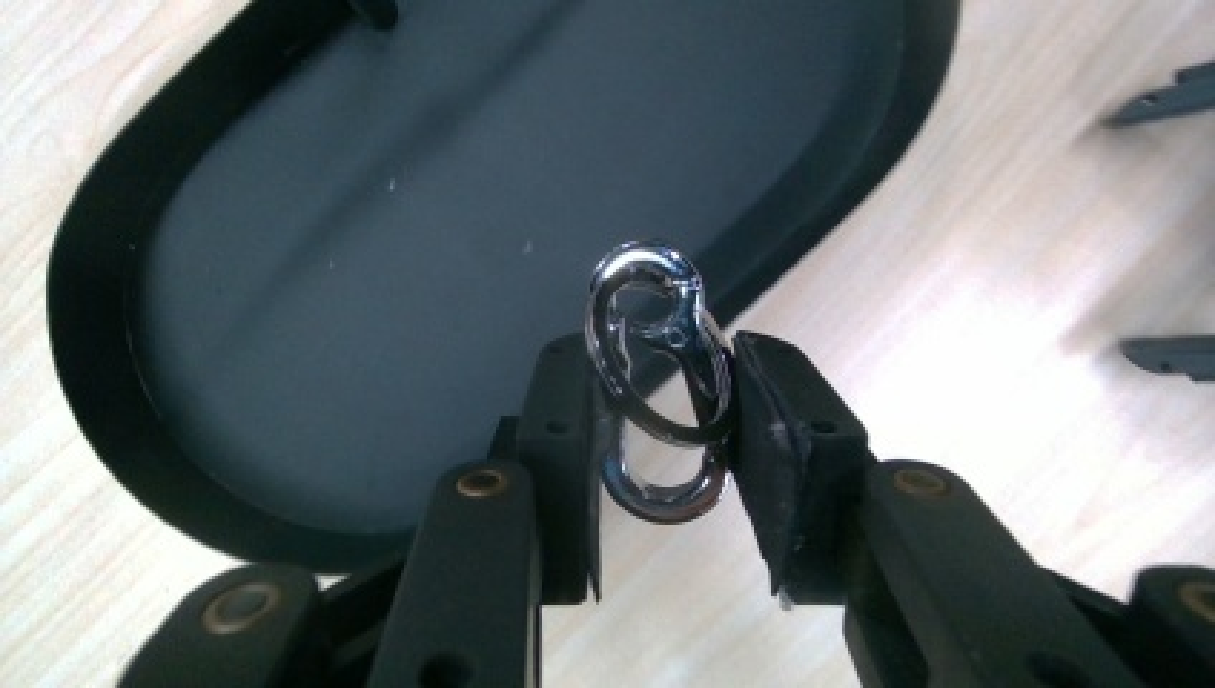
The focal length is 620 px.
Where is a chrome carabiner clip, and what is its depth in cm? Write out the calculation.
Location: (643, 265)
Edges: (644, 243), (679, 519)
Span in the image = √((679 - 644)² + (519 - 243)²) = 278 px
Actual span ≈ 4.2 cm
Depth = focal length · actual span / span in the image = 620 · 4.2 / 278 = 9.4 cm
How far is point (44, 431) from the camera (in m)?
0.202
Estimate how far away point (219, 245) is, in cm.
20.0
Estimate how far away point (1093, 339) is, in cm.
23.4
